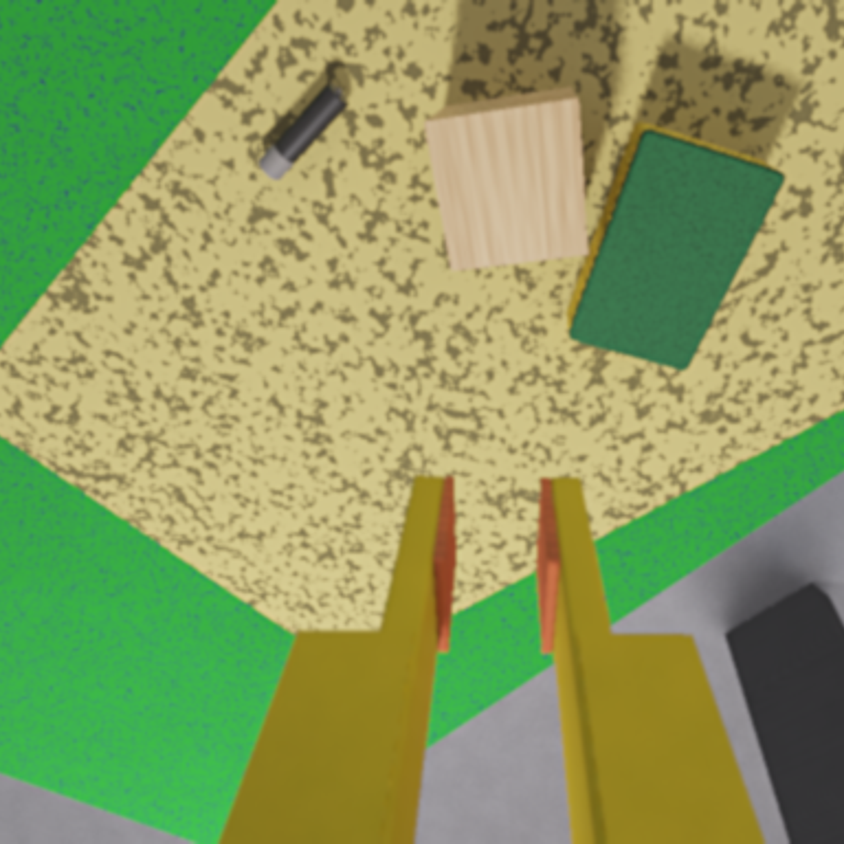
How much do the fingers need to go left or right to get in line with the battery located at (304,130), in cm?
It's 7.6 cm to the left.
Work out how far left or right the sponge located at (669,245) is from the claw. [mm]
It comes to 66 mm to the right.
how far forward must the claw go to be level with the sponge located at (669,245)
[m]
Approx. 0.136 m.
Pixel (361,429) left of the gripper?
yes
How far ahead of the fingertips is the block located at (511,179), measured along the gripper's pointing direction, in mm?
Roughly 115 mm ahead of the tips.
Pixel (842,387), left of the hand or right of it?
Right, no doubt.
